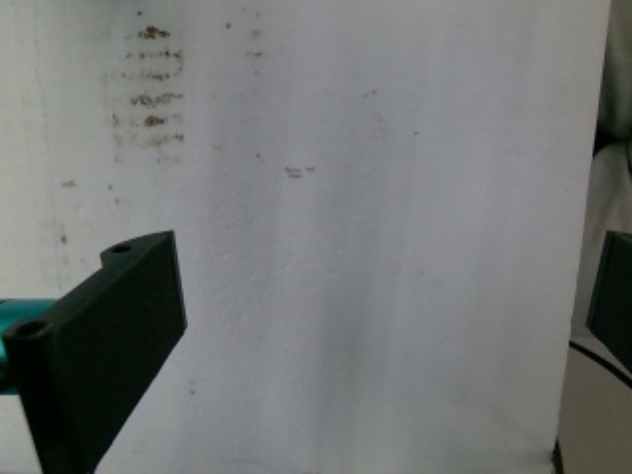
### What distance separates the surface at (342, 222) from the camera? A rough figure will do.
24 centimetres

### Distance of the surface at (200, 79) from the lens? A rough figure will do.
23 centimetres

### please estimate depth for the surface at (305, 251)
A rough figure will do.
24 centimetres

